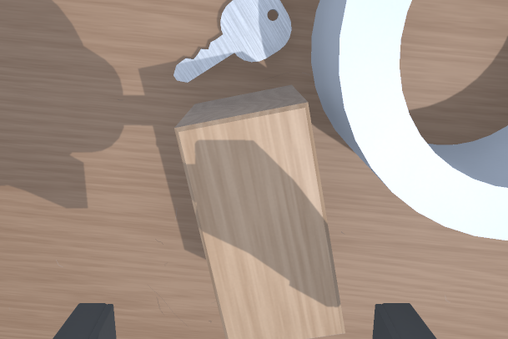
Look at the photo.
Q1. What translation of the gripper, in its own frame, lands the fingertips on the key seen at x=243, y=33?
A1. 0.0 centimetres to the left; 7.7 centimetres up; 6.0 centimetres forward

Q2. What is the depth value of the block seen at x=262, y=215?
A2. 11.6 centimetres

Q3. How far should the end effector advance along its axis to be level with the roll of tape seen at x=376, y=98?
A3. 1.5 centimetres

